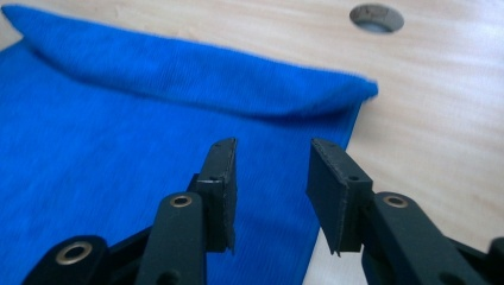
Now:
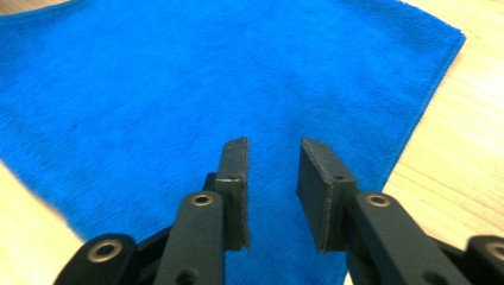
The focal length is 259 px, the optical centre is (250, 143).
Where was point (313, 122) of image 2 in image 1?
hidden
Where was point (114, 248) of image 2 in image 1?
on the gripper
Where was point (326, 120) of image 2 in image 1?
hidden
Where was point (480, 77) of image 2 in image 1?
[379, 153]
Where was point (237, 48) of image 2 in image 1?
[89, 162]
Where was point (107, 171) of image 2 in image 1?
out of view
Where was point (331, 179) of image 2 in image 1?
on the gripper
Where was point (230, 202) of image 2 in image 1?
on the gripper
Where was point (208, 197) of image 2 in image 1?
on the gripper
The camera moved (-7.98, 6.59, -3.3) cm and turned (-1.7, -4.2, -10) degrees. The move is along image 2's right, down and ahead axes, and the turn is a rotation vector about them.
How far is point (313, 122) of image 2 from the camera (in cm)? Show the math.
Same point in image 1: hidden, so can't triangulate
Depth ≈ 16.8 cm
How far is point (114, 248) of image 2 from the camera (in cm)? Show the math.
Same point in image 1: it moves with the camera, so can't triangulate
Depth ≈ 5.8 cm
